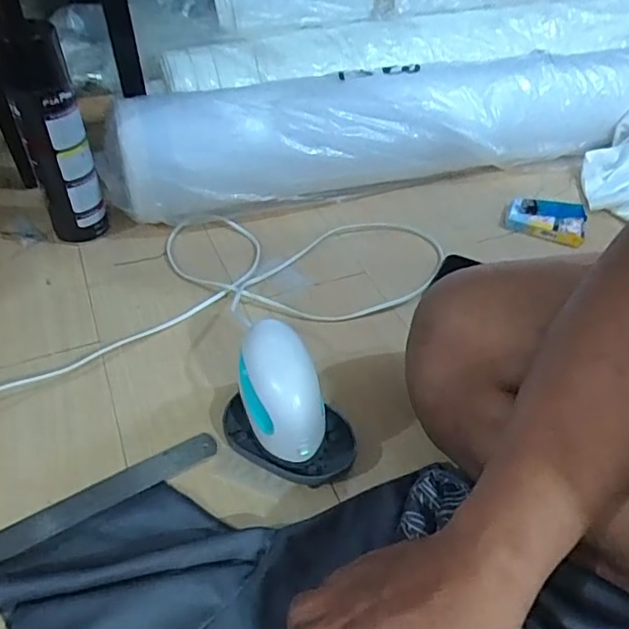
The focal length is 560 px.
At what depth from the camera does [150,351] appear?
0.549 metres

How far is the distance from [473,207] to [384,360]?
0.321m

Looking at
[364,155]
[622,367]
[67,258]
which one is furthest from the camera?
[364,155]

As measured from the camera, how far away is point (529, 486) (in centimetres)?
30.7

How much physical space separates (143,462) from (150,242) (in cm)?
30.5

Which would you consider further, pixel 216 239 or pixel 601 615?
pixel 216 239

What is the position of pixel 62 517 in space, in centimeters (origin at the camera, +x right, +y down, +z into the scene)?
(-19.5, 15.7, 43.2)

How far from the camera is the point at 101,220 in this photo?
26.46 inches

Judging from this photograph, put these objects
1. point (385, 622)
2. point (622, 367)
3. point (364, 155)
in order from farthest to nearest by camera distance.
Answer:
point (364, 155) > point (622, 367) > point (385, 622)

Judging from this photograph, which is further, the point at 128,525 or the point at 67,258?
the point at 67,258

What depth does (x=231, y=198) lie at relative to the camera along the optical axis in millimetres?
687

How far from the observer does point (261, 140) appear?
659mm

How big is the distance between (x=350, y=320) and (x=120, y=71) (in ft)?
1.518

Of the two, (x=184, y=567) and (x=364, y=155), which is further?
(x=364, y=155)

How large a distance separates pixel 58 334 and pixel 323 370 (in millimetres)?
273

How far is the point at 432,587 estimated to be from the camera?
295mm

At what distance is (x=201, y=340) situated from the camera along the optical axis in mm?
568

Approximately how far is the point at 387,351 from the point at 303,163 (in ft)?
0.880

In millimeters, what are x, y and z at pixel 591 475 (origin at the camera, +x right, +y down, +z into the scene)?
(152, 89, 307)

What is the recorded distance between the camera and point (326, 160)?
700 mm

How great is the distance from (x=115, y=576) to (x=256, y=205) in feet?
1.501

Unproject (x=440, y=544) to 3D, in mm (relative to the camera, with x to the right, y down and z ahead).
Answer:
(72, 131, 319)

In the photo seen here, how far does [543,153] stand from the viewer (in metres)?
0.819
